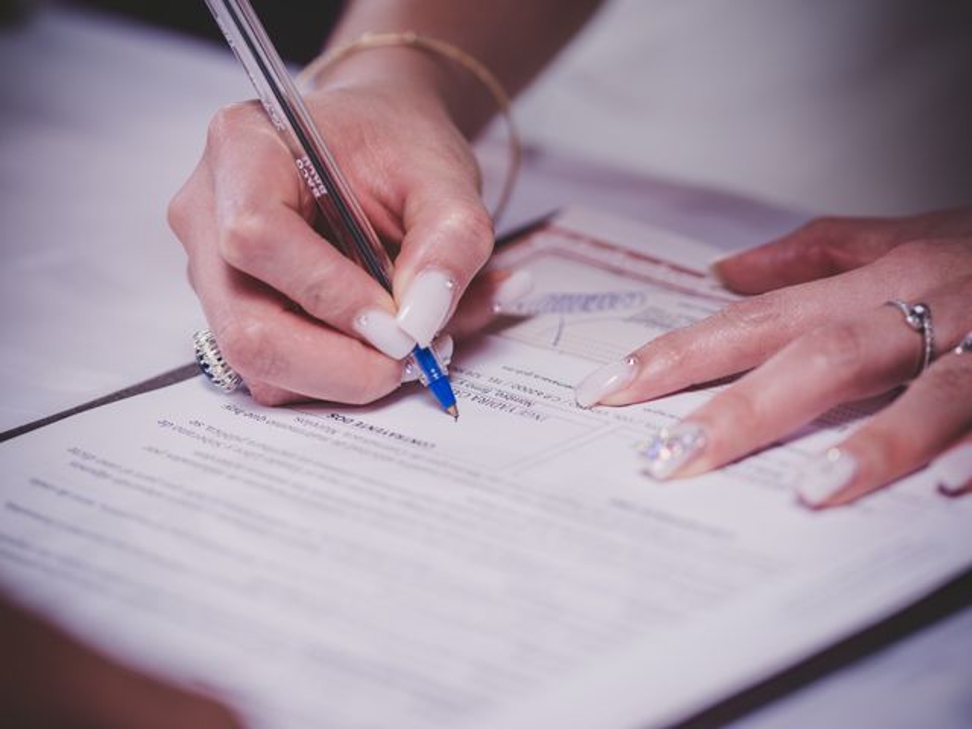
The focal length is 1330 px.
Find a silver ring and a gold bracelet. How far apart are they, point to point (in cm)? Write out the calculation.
Silver ring: at (919, 325), depth ≈ 31.2 cm
Gold bracelet: at (442, 52), depth ≈ 43.1 cm
Difference in the image plane ≈ 14.8 cm
Depth difference = 43.1 − 31.2 = 11.9 cm
Straight-line distance = √(difference in the image plane² + depth difference²) = √(14.8² + 11.9²) = 19.0 cm
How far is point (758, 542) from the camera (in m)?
0.269
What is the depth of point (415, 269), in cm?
30.6
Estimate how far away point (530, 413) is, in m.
0.312
